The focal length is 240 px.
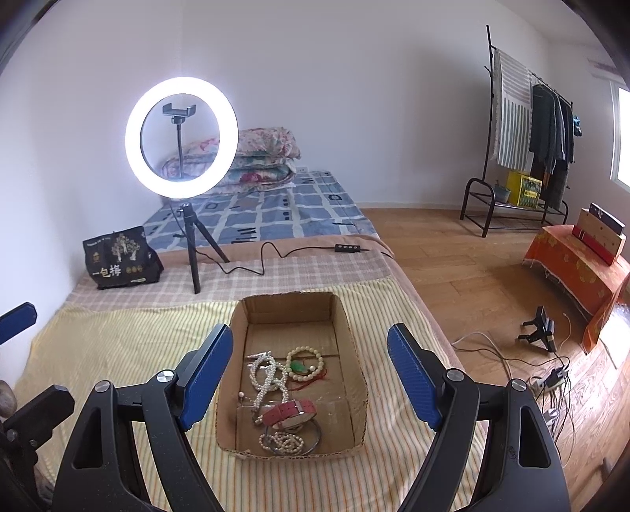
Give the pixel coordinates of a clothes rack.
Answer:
(490, 105)

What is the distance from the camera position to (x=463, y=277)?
1.056 m

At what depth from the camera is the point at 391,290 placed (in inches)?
19.28

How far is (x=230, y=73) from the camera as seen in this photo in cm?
119.6

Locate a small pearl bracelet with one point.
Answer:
(284, 443)

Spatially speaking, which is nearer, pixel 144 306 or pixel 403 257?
pixel 144 306

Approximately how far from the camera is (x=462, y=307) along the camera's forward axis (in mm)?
885

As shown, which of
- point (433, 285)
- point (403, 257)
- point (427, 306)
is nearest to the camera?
point (427, 306)

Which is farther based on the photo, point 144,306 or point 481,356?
point 481,356

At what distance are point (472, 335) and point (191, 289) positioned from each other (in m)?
0.957

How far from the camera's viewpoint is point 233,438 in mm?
238

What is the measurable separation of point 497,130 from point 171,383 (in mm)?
2004

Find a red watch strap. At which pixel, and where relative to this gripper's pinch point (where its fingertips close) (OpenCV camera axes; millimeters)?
(289, 412), offset (-24, 131, 103)

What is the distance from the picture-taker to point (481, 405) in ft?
0.187

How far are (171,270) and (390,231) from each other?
1.292 m

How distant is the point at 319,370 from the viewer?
0.337m

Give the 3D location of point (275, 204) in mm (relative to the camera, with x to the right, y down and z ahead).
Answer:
(-152, -254, 1045)

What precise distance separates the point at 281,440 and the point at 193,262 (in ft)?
1.382

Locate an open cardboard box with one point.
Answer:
[356, 370]

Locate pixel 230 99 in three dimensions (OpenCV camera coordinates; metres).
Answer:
(-0.539, -1.094, 1.300)

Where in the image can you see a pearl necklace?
[268,378]

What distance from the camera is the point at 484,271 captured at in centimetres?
109.4

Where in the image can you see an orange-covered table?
(579, 272)
